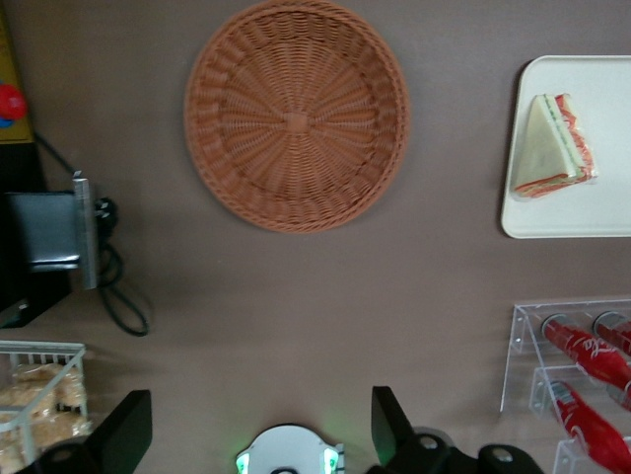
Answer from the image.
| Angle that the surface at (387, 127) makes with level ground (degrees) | 48 |
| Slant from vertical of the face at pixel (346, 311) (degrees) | 90 |
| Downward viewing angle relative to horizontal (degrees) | 75 |
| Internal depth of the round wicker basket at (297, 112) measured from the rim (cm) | 4.3 |
